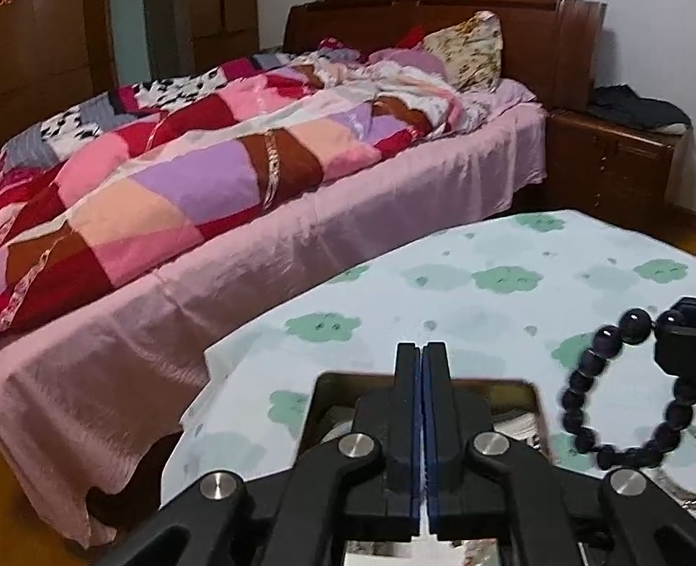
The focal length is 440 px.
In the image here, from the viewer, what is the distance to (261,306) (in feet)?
2.946

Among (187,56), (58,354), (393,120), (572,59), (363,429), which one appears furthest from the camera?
(187,56)

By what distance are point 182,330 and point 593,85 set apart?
1718mm

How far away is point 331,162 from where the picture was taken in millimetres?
1056

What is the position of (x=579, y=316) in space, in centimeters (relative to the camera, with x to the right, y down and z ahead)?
(21.5, 3.5, 37.5)

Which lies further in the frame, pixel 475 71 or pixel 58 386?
pixel 475 71

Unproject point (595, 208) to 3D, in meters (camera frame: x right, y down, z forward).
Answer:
(0.961, -0.279, 1.521)

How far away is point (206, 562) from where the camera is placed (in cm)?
5.6

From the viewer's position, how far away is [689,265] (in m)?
0.400

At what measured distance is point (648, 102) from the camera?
1.384 meters

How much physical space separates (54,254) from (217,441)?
62.5 cm

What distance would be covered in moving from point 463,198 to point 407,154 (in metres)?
0.224

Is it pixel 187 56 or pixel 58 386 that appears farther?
pixel 187 56

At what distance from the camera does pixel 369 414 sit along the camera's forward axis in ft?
0.312

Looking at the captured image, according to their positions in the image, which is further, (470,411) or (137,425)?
(137,425)

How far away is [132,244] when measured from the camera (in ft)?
2.493

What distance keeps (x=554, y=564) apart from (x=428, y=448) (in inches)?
1.40

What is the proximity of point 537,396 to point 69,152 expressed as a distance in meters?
1.508

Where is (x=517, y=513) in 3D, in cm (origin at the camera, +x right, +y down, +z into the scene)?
(2.6, 3.8, 6.1)

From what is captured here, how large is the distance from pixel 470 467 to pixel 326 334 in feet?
1.031

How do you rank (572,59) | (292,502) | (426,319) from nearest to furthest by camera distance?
1. (292,502)
2. (426,319)
3. (572,59)

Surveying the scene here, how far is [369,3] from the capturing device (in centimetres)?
214.6

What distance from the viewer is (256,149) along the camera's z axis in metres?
0.969
